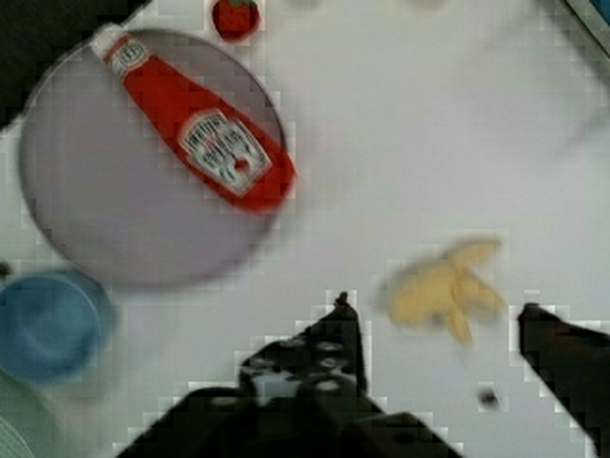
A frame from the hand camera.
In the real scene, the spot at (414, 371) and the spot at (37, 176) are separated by 41.0 centimetres, point to point.
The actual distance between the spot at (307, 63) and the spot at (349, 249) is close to 18.9 centimetres.
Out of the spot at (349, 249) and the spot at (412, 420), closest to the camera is the spot at (412, 420).
